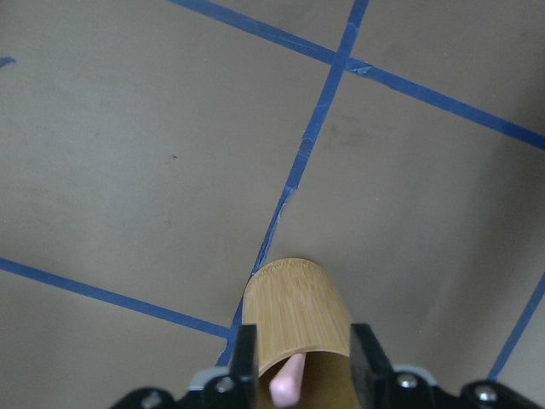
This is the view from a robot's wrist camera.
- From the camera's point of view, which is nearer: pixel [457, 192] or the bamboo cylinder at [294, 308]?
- the bamboo cylinder at [294, 308]
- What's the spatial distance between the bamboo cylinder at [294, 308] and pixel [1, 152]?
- 248 mm
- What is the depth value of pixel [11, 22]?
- 278 mm
